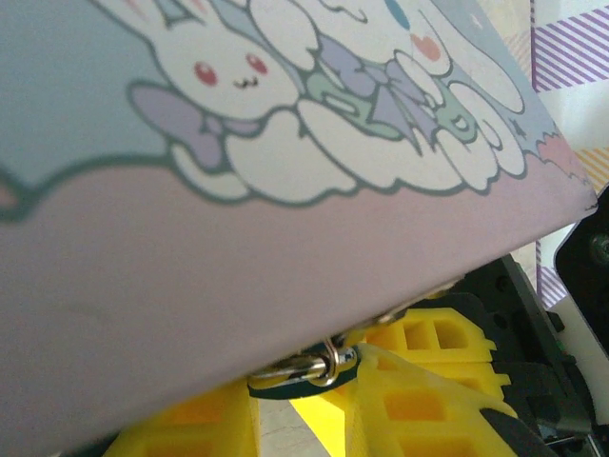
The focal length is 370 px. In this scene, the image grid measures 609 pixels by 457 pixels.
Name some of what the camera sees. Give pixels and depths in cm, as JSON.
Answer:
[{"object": "padlock", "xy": [286, 385], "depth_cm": 7.7}]

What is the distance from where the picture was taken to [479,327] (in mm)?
128

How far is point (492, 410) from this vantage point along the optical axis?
2.46 inches

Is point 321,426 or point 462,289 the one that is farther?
point 462,289

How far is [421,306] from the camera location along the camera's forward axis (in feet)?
0.437

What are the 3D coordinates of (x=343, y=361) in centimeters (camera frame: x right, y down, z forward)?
(1.0, 2.9, 8.2)

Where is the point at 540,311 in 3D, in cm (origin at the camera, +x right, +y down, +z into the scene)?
(9.2, 3.1, 14.1)

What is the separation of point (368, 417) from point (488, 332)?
0.286 ft

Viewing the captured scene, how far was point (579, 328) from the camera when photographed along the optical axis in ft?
0.449

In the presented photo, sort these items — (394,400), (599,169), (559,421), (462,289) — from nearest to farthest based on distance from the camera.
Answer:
1. (394,400)
2. (559,421)
3. (462,289)
4. (599,169)

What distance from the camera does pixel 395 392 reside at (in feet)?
0.230

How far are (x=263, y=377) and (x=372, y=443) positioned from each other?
27mm

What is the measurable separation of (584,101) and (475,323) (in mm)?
539

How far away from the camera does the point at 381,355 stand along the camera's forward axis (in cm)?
8.4

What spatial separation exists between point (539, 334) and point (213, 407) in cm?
12.0

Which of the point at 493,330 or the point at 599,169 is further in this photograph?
the point at 599,169

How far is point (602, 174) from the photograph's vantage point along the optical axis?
20.01 inches

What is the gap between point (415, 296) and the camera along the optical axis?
0.067 m
